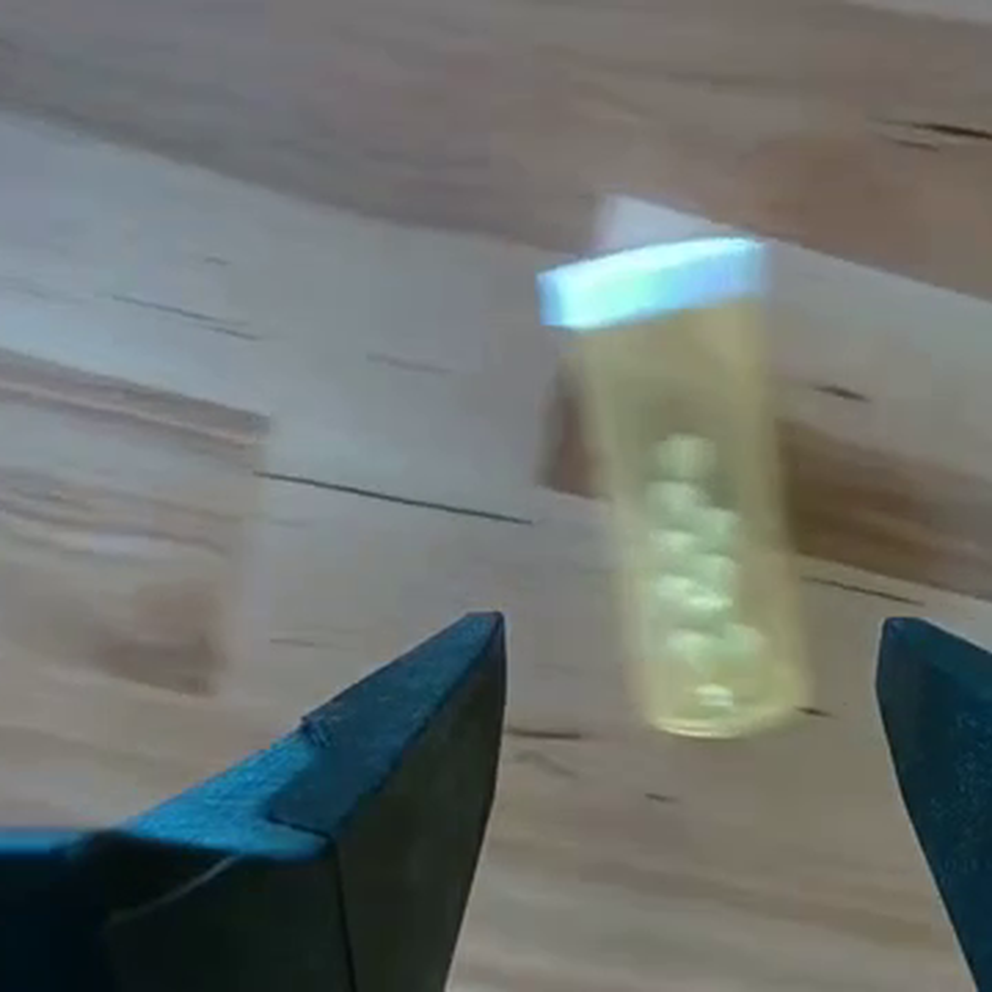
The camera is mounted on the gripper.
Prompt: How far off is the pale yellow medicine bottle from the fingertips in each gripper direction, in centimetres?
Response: Left 0.2 cm, up 1.2 cm, forward 2.4 cm

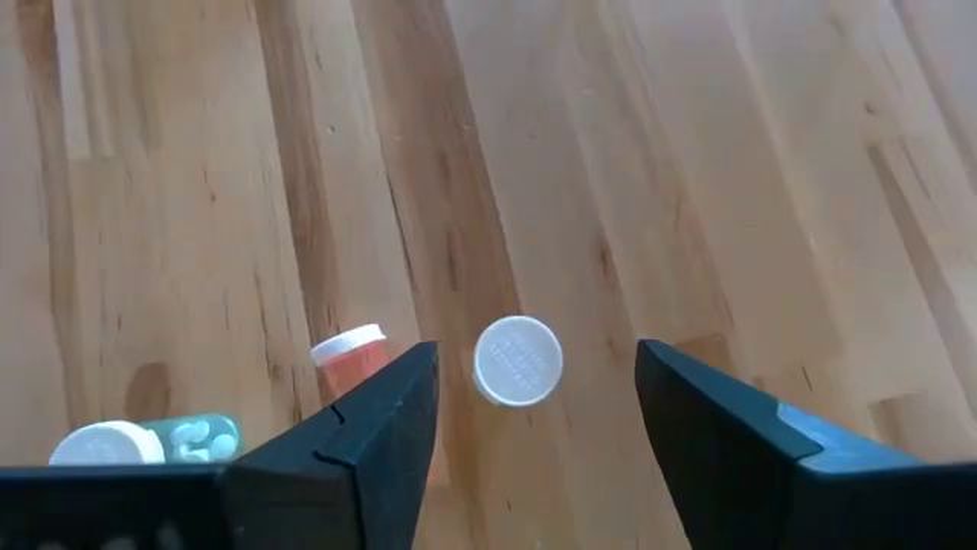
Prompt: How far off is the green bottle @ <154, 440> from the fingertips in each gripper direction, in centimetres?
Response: Left 10.9 cm, down 3.8 cm, forward 1.9 cm

